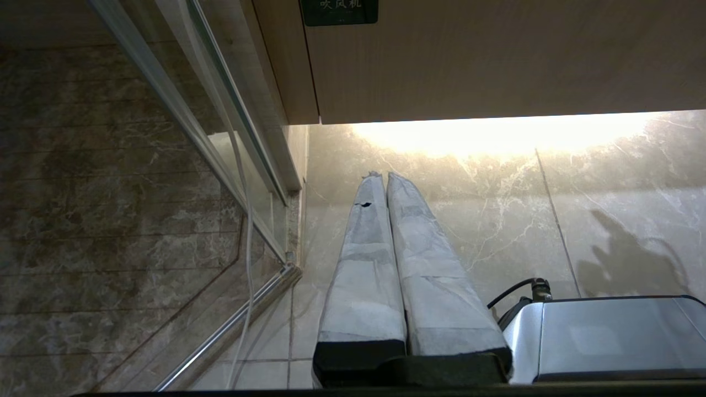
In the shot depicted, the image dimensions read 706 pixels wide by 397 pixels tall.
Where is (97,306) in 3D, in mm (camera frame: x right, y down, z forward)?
(-469, 186, 653)

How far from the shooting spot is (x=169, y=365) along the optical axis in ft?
2.000

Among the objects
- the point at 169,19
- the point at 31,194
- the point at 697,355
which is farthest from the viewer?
the point at 31,194

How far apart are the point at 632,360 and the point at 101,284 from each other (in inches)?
33.62

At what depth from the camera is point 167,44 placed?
28.9 cm

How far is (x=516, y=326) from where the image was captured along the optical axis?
449mm

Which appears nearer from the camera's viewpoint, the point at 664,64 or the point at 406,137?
the point at 664,64

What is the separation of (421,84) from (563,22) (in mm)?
204

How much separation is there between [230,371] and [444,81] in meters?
0.605

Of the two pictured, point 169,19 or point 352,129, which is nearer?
point 169,19

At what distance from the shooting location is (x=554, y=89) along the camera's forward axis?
22.74 inches

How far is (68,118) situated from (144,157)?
243 millimetres

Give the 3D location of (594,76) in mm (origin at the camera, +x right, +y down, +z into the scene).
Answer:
(390, -207, 557)

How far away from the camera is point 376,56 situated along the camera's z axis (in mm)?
507

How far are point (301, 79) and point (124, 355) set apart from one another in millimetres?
563

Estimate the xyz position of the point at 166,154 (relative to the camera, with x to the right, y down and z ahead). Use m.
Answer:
(-0.417, -0.119, 0.801)

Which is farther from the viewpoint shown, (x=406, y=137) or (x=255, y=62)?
(x=406, y=137)

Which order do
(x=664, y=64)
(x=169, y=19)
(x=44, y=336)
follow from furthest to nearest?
(x=44, y=336) → (x=664, y=64) → (x=169, y=19)

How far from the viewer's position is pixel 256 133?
532 millimetres

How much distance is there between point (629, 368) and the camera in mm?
423

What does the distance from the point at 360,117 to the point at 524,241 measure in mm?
410

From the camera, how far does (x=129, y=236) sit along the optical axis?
2.340 ft

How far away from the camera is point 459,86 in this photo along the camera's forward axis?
22.26 inches
